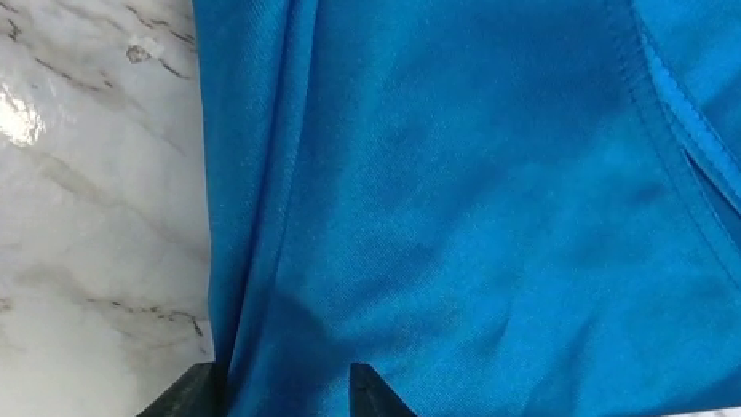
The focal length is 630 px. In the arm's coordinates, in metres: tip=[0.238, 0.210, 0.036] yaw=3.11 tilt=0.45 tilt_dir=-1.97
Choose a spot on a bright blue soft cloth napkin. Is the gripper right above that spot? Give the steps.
Bright blue soft cloth napkin: at (511, 138)
Where the gripper would land: (271, 337)
Gap right in the picture ≈ 0.062 m
Gap up in the picture ≈ 0.049 m
Picture right, in the arm's axes = (cos(yaw), sin(yaw)) = (cos(3.11), sin(3.11)) = (-1.000, 0.032)
Picture up, in the arm's axes = (-sin(yaw), cos(yaw)) = (-0.032, -1.000)
Move = gap right · picture right + gap up · picture up = 0.062 · (-1.000, 0.032) + 0.049 · (-0.032, -1.000) = (-0.064, -0.047) m
Goal = tip + move = (0.238, 0.210) + (-0.064, -0.047) = (0.174, 0.163) m
Distance to move = √((-0.064)² + (-0.047)²) = 0.079 m
Lined up (within 0.02 m)? 0.079 ≥ 0.02, so no
